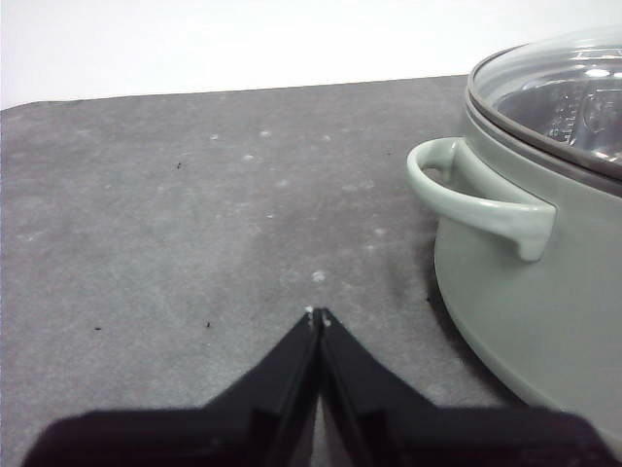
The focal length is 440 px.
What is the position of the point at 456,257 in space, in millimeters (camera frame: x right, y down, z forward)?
(73, 12, 233)

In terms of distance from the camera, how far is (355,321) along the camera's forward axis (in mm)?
285

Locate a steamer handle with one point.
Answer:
(476, 195)

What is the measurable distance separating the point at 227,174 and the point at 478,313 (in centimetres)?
32.2

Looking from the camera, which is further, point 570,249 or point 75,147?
point 75,147

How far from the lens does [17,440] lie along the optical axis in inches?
8.91

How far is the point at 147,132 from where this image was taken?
58.3 cm

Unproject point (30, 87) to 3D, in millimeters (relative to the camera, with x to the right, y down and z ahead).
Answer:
(-452, -231, 695)

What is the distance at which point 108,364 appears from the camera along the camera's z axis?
10.44 inches

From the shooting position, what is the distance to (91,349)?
0.275 m

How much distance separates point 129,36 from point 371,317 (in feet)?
2.008

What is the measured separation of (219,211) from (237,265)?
0.086m

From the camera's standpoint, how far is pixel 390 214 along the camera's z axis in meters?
0.389

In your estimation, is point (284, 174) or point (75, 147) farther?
point (75, 147)

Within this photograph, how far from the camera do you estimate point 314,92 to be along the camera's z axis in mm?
693

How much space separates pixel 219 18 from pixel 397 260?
1.719 feet

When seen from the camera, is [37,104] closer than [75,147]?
No

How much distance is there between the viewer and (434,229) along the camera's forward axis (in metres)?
0.367
